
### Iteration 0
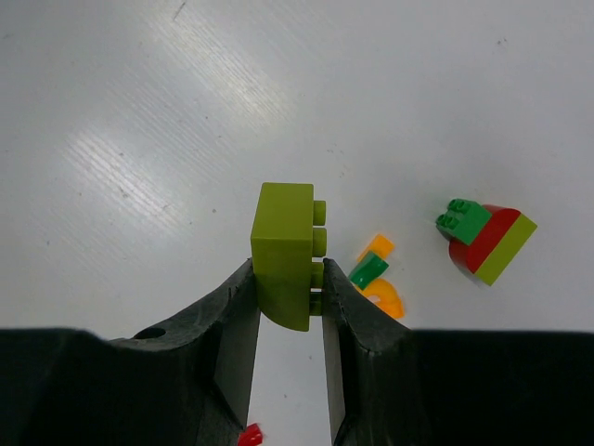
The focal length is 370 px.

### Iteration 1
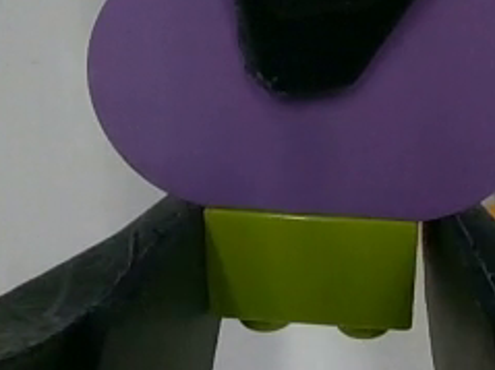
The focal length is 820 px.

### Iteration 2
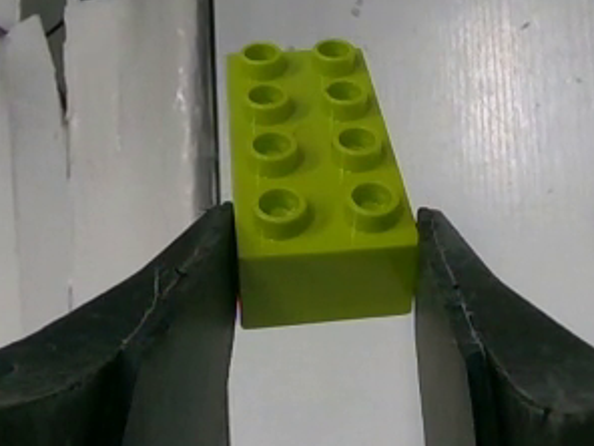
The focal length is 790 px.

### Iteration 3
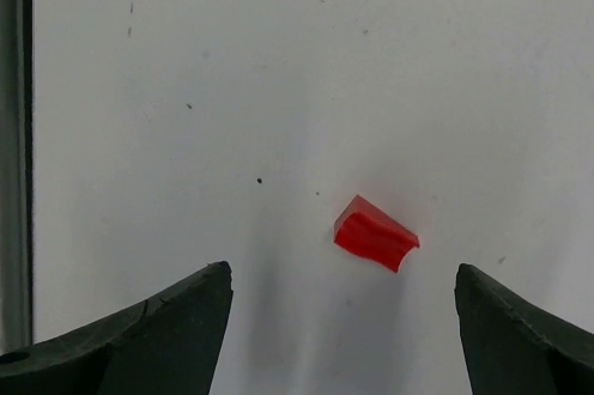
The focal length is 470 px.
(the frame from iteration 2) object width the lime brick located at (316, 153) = 30 mm.
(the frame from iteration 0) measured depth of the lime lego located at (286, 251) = 117 mm.
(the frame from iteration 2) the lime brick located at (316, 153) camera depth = 148 mm.
